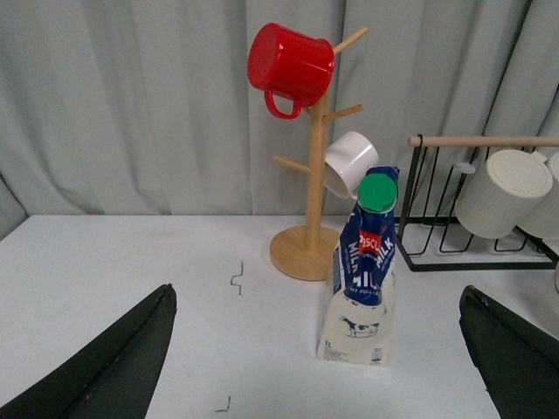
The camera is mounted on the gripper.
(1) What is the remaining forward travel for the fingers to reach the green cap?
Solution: 6.7 inches.
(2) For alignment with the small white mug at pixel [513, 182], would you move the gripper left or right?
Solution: Right.
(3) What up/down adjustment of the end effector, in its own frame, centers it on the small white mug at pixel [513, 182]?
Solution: 4.0 inches down.
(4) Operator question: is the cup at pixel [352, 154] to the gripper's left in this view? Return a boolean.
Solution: False
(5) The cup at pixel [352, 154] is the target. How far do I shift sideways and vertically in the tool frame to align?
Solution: 3.4 inches right, then 3.6 inches down.
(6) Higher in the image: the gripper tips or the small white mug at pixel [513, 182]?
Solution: The small white mug at pixel [513, 182].
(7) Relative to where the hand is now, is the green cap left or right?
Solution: Right.
